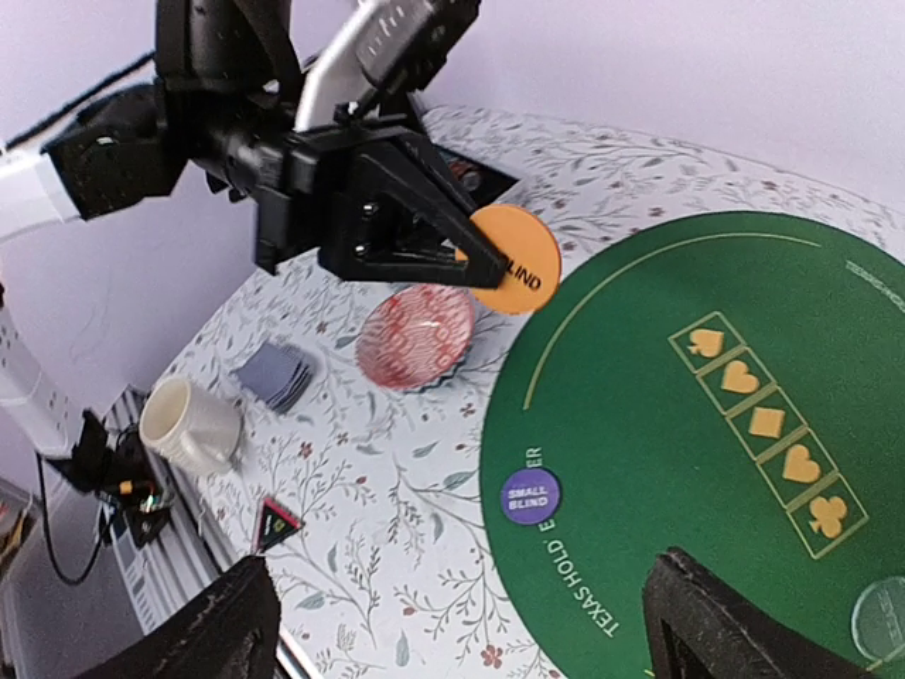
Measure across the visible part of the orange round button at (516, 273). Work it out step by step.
True size ≈ 4.5 cm
Edge pixels: (515, 206), (517, 312)
Apparent size = √((517 − 515)² + (312 − 206)²) = 106 px
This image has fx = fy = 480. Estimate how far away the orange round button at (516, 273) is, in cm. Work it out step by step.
Distance from the camera = focal length × true size / apparent size = 480 × 4.5 / 106 = 20.4 cm
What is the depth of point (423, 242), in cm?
22.5
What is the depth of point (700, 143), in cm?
52.4
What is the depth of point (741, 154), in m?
0.489
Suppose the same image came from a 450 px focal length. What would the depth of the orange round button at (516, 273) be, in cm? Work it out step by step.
Distance from the camera = focal length × true size / apparent size = 450 × 4.5 / 106 = 19.1 cm
